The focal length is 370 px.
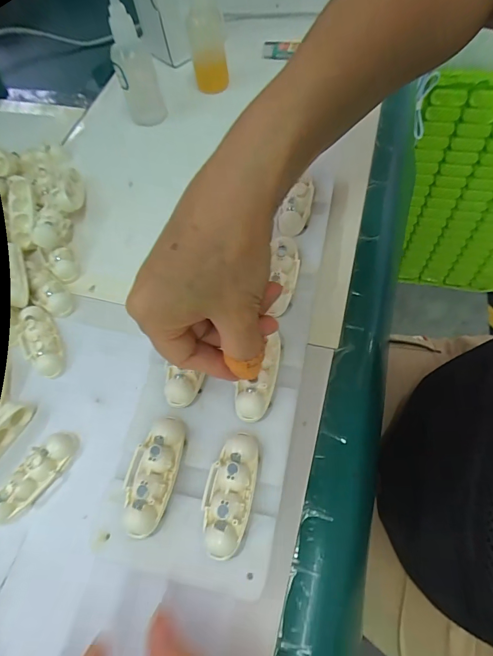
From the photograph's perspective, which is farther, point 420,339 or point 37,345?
point 420,339

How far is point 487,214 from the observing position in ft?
3.155

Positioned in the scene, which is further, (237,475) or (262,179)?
(237,475)

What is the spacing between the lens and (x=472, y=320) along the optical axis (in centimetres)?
123.6

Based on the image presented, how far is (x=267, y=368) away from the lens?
9.27 inches

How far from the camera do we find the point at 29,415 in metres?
0.261

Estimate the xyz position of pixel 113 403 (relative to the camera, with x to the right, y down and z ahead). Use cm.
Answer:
(-9.4, 5.3, 26.3)

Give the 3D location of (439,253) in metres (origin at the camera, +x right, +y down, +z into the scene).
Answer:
(0.579, -0.222, 1.098)

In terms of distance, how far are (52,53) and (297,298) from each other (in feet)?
1.697

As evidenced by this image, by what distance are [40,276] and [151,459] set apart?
0.630 feet

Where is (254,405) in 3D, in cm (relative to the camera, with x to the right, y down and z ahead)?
(0.5, 4.6, 22.1)

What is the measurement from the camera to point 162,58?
451 mm

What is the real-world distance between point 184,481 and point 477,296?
1295mm

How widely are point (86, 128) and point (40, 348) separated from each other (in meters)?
0.264

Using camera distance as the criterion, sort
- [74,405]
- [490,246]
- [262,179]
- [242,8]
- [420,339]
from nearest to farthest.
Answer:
1. [262,179]
2. [74,405]
3. [420,339]
4. [242,8]
5. [490,246]

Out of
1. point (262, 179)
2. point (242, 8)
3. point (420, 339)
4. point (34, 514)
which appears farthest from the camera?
point (242, 8)

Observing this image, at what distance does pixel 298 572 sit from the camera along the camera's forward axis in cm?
20.7

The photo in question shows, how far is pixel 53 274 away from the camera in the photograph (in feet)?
1.019

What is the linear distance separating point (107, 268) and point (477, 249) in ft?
3.575

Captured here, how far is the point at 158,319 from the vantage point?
0.175m

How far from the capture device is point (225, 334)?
18.4 cm

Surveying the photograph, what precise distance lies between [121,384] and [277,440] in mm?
120

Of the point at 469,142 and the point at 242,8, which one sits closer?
the point at 242,8
